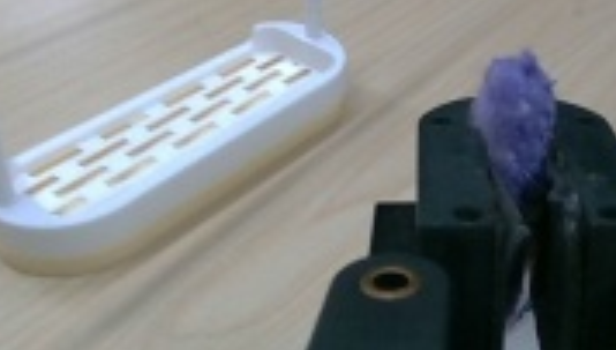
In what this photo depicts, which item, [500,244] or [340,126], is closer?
[500,244]

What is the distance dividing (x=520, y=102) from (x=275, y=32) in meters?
0.293

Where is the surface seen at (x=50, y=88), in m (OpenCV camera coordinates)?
(-0.121, -0.042, 0.384)

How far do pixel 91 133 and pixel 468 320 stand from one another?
0.278m

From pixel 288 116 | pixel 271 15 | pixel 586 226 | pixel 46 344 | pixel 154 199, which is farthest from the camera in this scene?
pixel 271 15

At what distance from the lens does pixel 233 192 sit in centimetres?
32.3

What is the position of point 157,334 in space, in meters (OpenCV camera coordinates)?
(-0.048, 0.052, 0.270)

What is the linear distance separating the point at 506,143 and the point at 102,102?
1.014 feet

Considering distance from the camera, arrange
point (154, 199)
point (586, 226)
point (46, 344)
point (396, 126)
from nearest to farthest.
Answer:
point (586, 226) < point (46, 344) < point (154, 199) < point (396, 126)

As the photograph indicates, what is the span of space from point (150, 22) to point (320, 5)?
120mm

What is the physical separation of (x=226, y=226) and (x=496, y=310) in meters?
0.236

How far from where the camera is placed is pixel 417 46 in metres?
0.409

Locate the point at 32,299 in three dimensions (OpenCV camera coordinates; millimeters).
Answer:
(-92, 42, 284)

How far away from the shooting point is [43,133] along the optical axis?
357 mm

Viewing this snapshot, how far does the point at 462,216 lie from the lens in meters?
0.078

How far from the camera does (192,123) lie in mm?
340

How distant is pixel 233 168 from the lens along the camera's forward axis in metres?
0.315

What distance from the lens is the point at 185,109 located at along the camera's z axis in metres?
0.348

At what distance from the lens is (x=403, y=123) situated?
35.6 cm

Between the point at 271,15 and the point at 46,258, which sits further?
the point at 271,15

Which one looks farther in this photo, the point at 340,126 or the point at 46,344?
the point at 340,126

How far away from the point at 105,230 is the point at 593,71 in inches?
10.16

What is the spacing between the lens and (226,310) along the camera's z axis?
27.7cm
